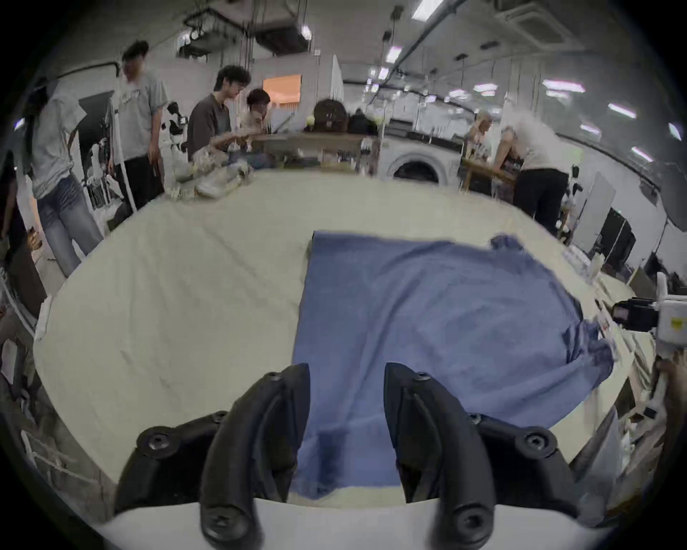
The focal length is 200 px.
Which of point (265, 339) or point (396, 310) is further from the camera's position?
point (396, 310)

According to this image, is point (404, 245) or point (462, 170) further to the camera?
point (462, 170)

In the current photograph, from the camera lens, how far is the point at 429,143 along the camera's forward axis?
1.085 metres

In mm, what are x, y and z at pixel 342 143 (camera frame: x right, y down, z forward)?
(-6, -896, 1194)

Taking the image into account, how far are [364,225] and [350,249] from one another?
128mm

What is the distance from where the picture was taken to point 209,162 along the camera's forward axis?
24.18 inches

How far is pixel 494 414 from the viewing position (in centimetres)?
15.8

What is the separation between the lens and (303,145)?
1260 mm

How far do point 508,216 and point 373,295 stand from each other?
0.933m

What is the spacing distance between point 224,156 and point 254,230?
648mm

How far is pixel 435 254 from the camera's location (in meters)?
0.374

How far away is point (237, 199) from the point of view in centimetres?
54.3

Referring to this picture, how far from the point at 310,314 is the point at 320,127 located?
1324 mm

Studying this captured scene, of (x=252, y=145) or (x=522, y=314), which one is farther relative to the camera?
(x=252, y=145)

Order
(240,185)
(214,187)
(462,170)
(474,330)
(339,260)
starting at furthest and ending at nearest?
1. (462,170)
2. (240,185)
3. (214,187)
4. (339,260)
5. (474,330)

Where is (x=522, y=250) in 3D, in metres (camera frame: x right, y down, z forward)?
(0.477, -0.068, 0.406)

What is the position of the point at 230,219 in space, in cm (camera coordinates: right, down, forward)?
(-27.6, -13.7, 43.9)

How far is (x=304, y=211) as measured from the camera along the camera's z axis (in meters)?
0.489

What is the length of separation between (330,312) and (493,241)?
479 millimetres

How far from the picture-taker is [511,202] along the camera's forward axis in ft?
5.704

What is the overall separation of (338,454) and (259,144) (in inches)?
68.08

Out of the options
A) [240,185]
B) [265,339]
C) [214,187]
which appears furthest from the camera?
[240,185]

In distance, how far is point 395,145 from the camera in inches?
44.06
